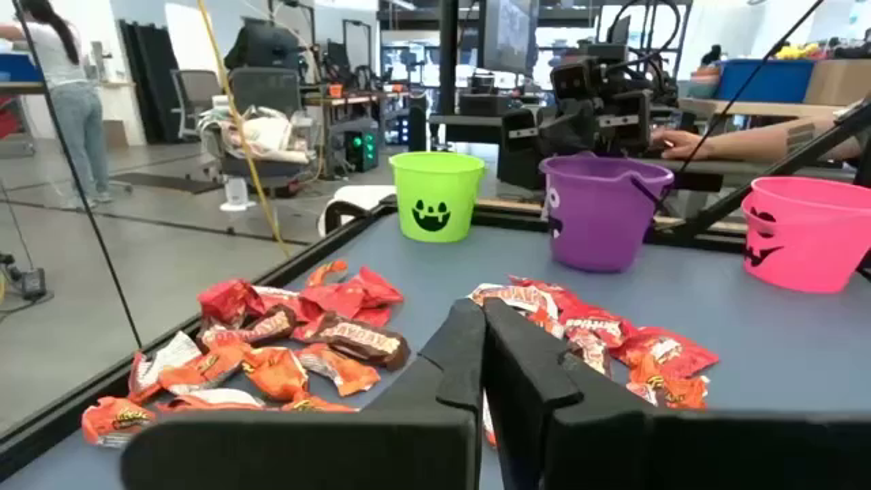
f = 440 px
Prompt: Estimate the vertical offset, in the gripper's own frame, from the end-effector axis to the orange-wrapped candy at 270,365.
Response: down by 148mm

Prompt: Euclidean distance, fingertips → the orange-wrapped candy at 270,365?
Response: 284mm

